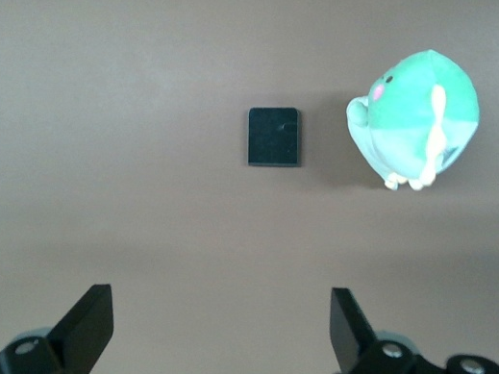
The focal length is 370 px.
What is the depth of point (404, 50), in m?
0.51
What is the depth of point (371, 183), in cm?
53.0
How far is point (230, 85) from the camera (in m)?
0.55
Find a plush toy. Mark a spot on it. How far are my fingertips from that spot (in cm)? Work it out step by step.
Where the fingertips would meet: pixel (225, 296), depth ≈ 16.4 cm
Plush toy: pixel (414, 123), depth ≈ 34.6 cm
Ahead = object depth - fingertip depth = 34.6 - 16.4 = 18.2 cm
Right of the fingertips ≈ 16.5 cm
Down from the fingertips ≈ -9.5 cm
Straight-line distance = √(ahead² + right² + down²) = √(18.2² + 16.5² + (-9.5)²) = 26.3 cm
